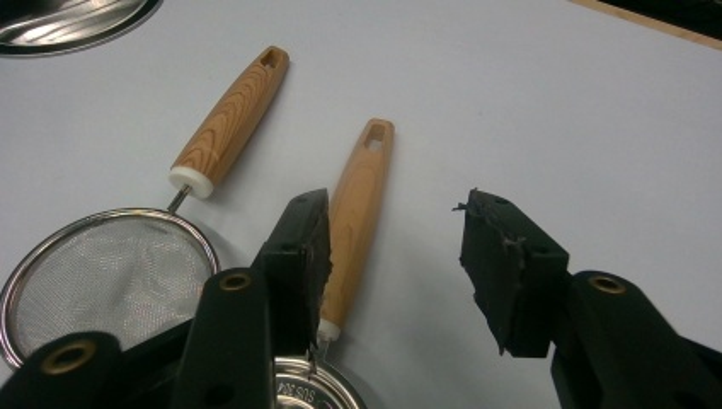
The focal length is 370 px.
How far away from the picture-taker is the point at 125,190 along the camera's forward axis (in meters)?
0.19

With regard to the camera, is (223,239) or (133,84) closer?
(223,239)

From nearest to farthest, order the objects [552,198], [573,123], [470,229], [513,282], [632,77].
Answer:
[513,282], [470,229], [552,198], [573,123], [632,77]

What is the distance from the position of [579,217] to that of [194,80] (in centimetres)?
24.2

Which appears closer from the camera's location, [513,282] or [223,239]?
[513,282]

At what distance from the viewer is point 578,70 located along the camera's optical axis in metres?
0.26

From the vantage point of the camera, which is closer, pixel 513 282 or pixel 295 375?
pixel 513 282

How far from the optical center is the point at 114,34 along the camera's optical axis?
0.834 feet

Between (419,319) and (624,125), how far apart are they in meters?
0.19

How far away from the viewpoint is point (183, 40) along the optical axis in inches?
10.23

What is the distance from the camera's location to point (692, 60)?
0.27 metres

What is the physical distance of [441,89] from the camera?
24.3 centimetres

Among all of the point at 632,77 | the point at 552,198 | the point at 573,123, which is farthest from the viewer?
the point at 632,77

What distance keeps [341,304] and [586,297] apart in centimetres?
9.6

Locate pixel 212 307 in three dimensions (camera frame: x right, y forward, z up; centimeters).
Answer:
(-2.5, 6.3, -1.8)

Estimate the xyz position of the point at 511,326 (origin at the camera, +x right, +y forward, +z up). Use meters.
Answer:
(0.031, 0.076, -0.025)

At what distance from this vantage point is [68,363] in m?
0.05

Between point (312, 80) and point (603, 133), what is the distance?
186 mm

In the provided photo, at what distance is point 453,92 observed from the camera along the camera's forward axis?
241mm

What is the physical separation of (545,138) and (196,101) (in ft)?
0.70

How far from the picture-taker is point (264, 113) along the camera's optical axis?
0.22m

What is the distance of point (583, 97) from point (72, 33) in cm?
34.8

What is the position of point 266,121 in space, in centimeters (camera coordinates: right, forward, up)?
(-5.6, 22.0, 4.9)
